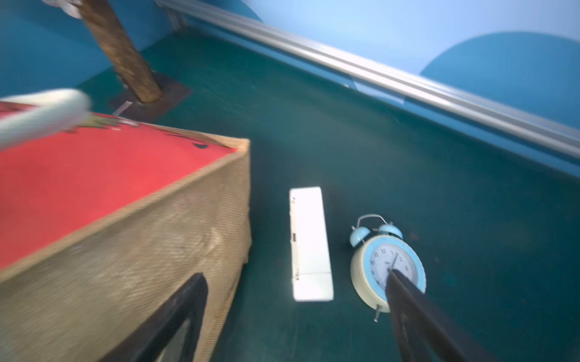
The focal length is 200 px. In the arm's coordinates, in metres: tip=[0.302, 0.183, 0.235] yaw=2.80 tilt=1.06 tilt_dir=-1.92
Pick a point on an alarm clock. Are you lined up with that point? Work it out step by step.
Alarm clock: pixel (375, 260)
Going straight down, the gripper lands at: (286, 312)
Gap right in the picture ≈ 0.122 m
Gap up in the picture ≈ 0.055 m
Picture right, in the arm's axes = (cos(yaw), sin(yaw)) = (cos(2.80), sin(2.80)) = (-0.942, 0.335)
Picture up, in the arm's axes = (-sin(yaw), cos(yaw)) = (-0.335, -0.942)
Move = gap right × picture right + gap up × picture up = 0.122 × (-0.942, 0.335) + 0.055 × (-0.335, -0.942) = (-0.133, -0.011) m
New position = tip + move = (0.302, 0.183) + (-0.133, -0.011) = (0.169, 0.172) m
Distance to move = √((-0.133)² + (-0.011)²) = 0.133 m
Lined up (within 0.02 m)? 0.133 ≥ 0.02, so no
